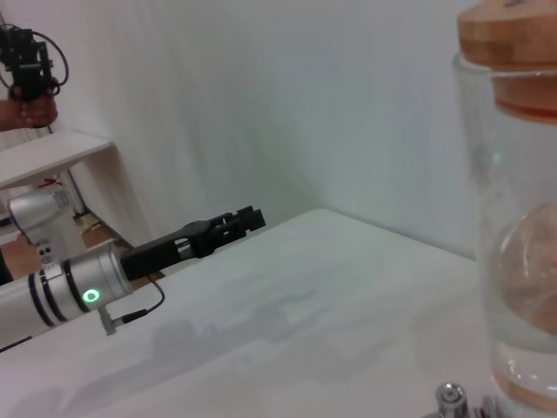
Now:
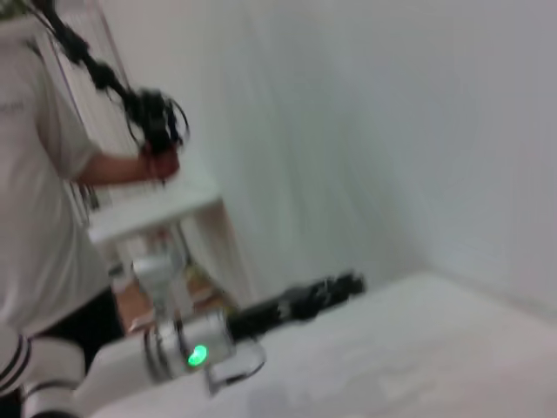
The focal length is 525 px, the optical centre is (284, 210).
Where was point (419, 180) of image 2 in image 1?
[313, 115]
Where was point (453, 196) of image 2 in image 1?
[345, 129]
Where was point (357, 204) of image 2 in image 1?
[254, 141]
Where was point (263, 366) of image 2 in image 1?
[162, 302]
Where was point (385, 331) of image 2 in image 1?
[283, 261]
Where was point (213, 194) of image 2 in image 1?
[104, 140]
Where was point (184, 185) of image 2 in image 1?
[71, 129]
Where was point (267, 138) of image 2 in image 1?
[159, 74]
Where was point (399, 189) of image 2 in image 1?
[294, 124]
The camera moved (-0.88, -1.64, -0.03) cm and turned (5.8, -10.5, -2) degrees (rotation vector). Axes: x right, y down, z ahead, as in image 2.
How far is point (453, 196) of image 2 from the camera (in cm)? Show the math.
In image 1: (345, 129)
Lens distortion: small
Corrected for the turn = (345, 129) rotated by (-5.8, 10.5, 2) degrees = (447, 185)
Shift in y = 185 − 196 = -11 px
Pixels from centre = 185 − 210 = -25 px
Depth = (focal length × move down − pixels from centre × move ahead) / shift = (525 × (-1.64) − (-25) × (-0.03)) / (-11) = (-861 − 0.75) / (-11) = -861.75 / (-11) = 78.3 cm
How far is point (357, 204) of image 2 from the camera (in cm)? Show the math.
In image 1: (254, 141)
Lens distortion: small
Corrected for the turn = (254, 141) rotated by (-5.8, 10.5, 2) degrees = (352, 195)
Shift in y = 195 − 204 = -9 px, too small to triangulate
Depth by eye ≈ 104.0 cm
